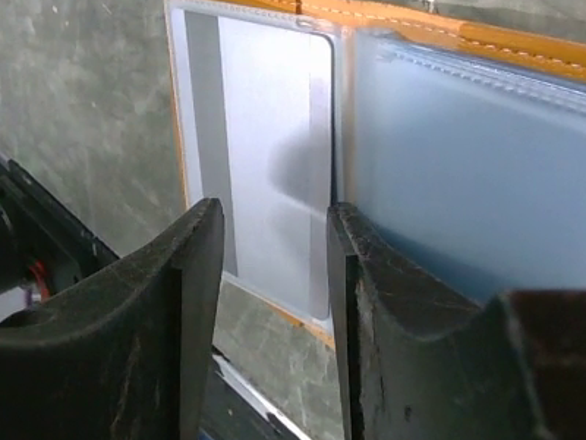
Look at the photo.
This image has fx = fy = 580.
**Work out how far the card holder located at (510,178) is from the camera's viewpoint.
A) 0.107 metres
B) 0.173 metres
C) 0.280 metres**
A

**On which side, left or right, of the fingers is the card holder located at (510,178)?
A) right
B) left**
A

